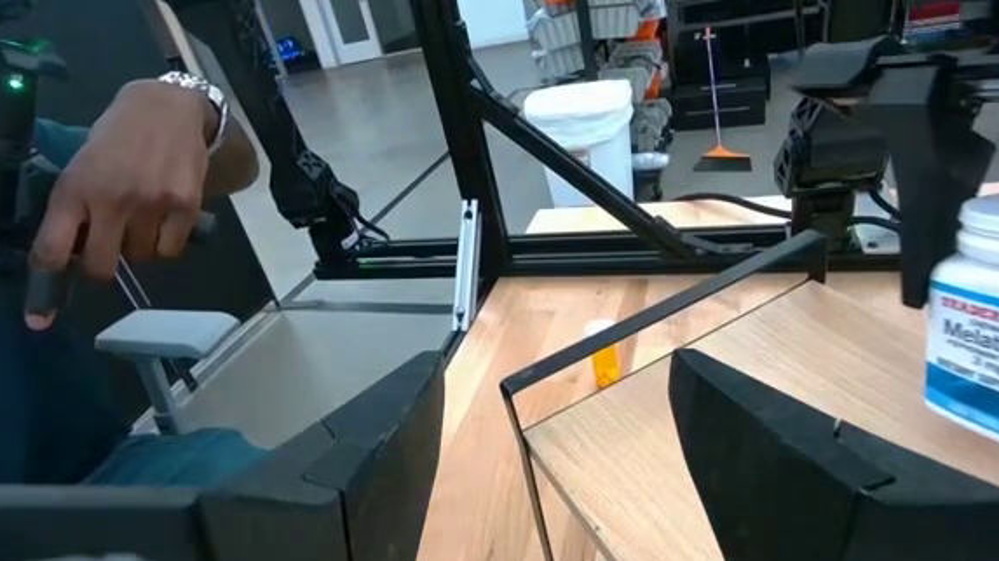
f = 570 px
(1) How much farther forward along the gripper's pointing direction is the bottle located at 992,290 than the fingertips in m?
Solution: 0.074 meters
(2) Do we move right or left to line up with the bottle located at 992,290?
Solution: Right
